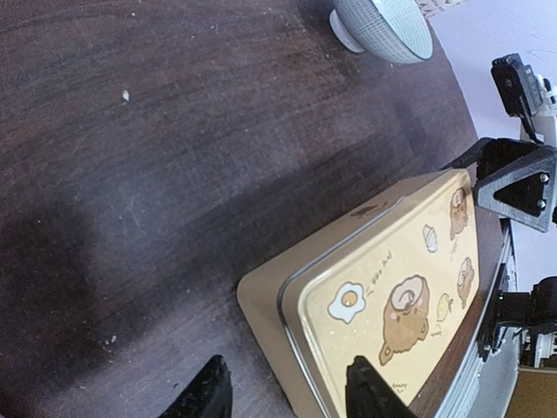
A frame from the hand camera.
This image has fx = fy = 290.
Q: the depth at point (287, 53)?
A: 18.9 cm
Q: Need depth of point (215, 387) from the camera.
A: 7.3 cm
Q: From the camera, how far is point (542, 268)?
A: 49.8 cm
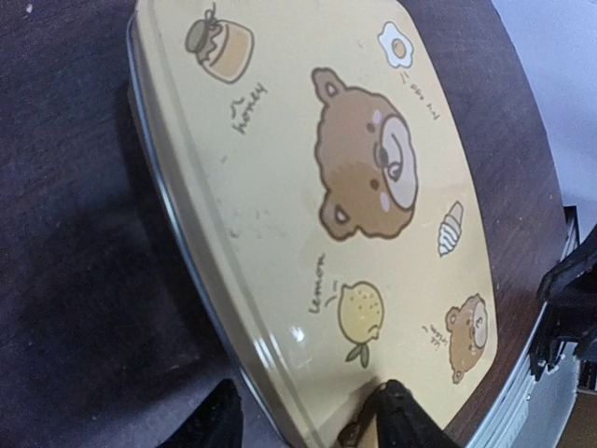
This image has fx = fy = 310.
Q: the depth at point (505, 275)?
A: 25.0 cm
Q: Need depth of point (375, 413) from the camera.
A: 9.2 cm
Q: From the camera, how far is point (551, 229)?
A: 34.6 cm
